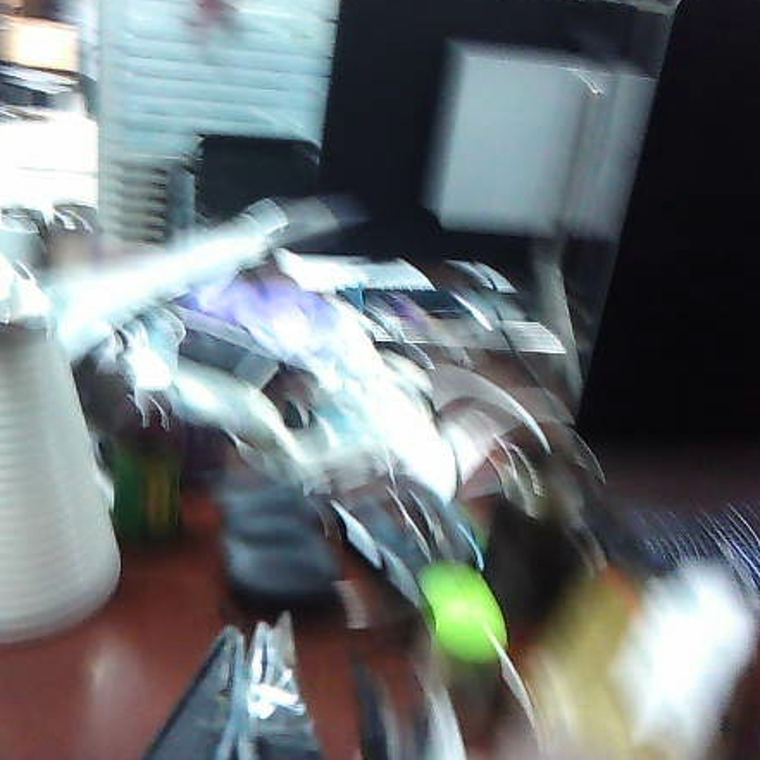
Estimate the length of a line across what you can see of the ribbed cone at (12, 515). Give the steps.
Real size ≈ 23.2 cm
Edge pixels: (12, 338), (12, 640)
Apparent size = 640 − 338 = 302 px
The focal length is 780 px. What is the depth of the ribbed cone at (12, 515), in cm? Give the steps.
Depth = focal length × real size ÷ apparent size = 780 × 23.2 ÷ 302 = 59.9 cm
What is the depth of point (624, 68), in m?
1.043
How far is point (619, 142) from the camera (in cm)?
106.7
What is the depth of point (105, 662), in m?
0.595
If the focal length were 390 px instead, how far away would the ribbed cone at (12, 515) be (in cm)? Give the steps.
Depth = focal length × real size ÷ apparent size = 390 × 23.2 ÷ 302 = 30.0 cm
